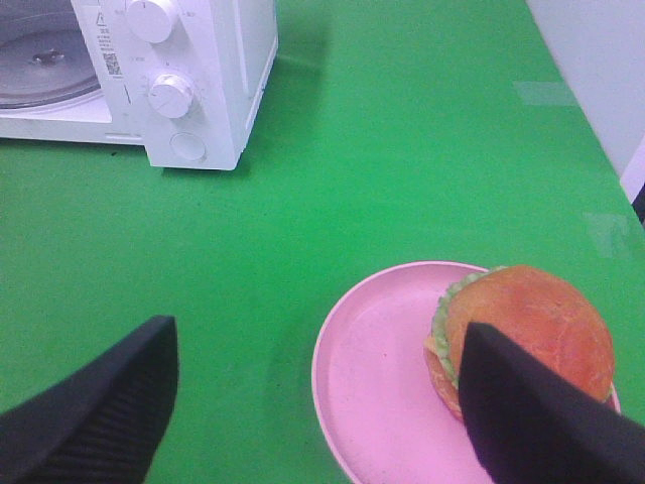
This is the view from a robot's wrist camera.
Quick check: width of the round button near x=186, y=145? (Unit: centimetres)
About 3.4 centimetres.
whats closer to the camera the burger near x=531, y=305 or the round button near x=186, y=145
The burger.
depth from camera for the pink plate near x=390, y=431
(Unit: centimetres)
About 34.1 centimetres.
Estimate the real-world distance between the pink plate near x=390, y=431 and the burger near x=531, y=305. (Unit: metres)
About 0.131 metres.
